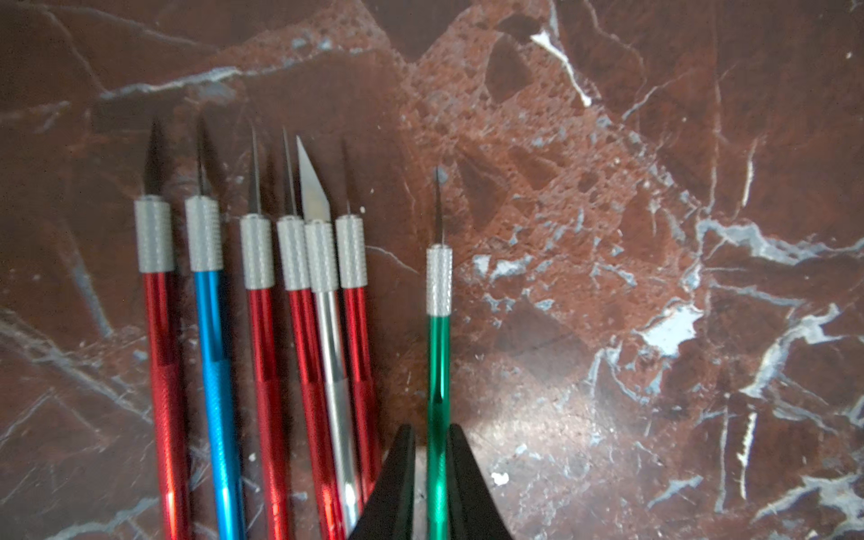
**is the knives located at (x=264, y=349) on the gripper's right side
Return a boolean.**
False

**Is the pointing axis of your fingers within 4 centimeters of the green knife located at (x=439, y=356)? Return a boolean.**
True

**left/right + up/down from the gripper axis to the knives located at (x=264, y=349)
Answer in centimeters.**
Left by 5.2 centimeters and up by 2.4 centimeters.

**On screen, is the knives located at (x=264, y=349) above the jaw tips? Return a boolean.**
True.

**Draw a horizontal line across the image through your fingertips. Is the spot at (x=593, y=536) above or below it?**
Below.

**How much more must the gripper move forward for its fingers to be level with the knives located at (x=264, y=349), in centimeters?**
Approx. 1.2 centimeters.

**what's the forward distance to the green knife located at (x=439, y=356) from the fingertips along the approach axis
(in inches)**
Approx. 0.5 inches.

